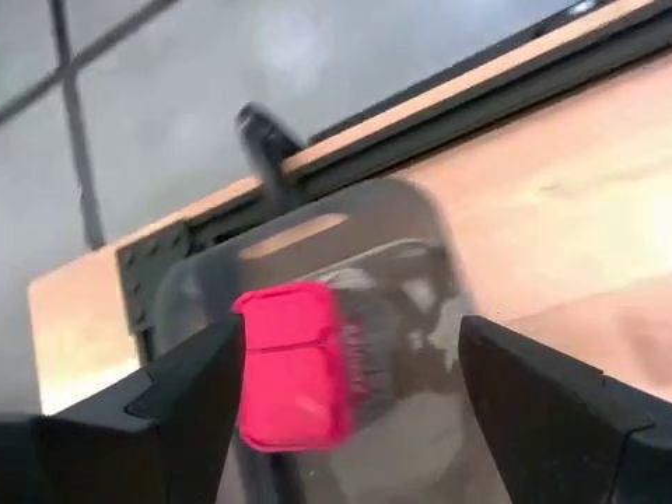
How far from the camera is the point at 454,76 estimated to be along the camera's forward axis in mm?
257

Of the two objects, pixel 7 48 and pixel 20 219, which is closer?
pixel 20 219

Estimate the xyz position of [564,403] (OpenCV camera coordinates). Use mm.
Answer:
(34, 23, 71)

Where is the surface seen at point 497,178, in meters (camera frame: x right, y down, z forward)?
(0.087, -0.040, 0.252)

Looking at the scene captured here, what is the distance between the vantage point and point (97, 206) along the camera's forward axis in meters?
1.54

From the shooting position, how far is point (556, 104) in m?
0.25

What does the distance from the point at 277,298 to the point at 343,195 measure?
5.5 centimetres

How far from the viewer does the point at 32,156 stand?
1725 mm

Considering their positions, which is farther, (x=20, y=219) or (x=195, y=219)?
(x=20, y=219)

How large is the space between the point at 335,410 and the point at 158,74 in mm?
1635

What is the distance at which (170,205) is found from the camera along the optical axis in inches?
56.20

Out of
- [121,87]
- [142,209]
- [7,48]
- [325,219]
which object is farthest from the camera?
[7,48]

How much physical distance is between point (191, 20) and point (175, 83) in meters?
0.23

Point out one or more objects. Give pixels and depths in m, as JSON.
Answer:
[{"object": "red jar", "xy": [289, 367], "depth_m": 0.185}, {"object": "tray", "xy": [409, 240], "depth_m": 0.216}]

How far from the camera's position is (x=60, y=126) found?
168.6cm

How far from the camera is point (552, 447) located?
74 millimetres

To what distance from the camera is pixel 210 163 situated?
1.40 m

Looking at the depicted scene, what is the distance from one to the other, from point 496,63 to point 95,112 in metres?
1.74
